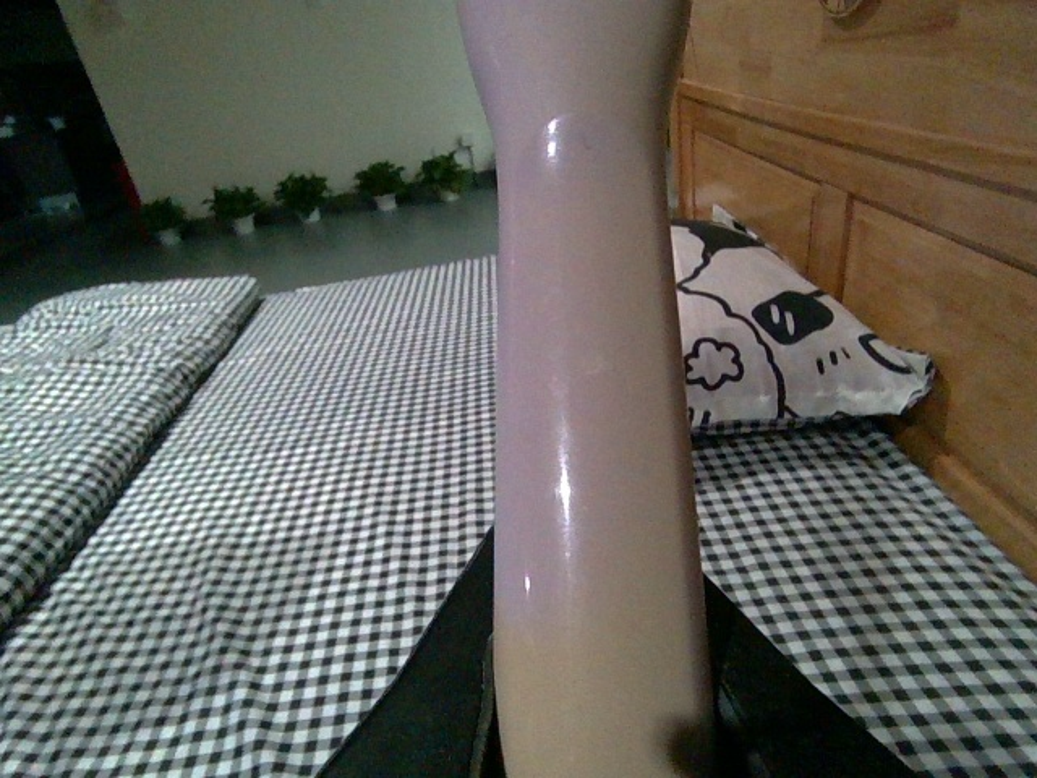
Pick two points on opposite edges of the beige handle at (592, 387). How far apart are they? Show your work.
Real size ≈ 2.4 cm
Endpoints: (497, 392), (683, 384)
Size in the image = sqrt((683 - 497)^2 + (392 - 384)^2) = 186 px
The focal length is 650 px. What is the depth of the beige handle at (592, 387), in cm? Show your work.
Depth = focal length * real size / size in the image = 650 * 2.4 / 186 = 8.4 cm
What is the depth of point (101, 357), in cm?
118.9
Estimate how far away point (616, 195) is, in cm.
8.8
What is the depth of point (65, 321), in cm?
139.9
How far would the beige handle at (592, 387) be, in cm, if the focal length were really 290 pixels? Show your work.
Depth = focal length * real size / size in the image = 290 * 2.4 / 186 = 3.7 cm
